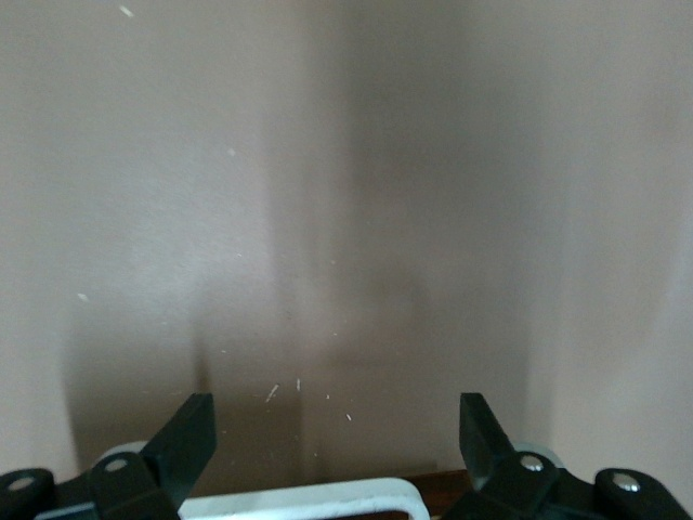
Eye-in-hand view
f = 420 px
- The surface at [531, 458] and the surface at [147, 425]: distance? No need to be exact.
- About 30 cm apart.
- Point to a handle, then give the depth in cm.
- [303, 501], 21 cm
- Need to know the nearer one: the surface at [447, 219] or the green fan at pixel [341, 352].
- I can't see the green fan here.
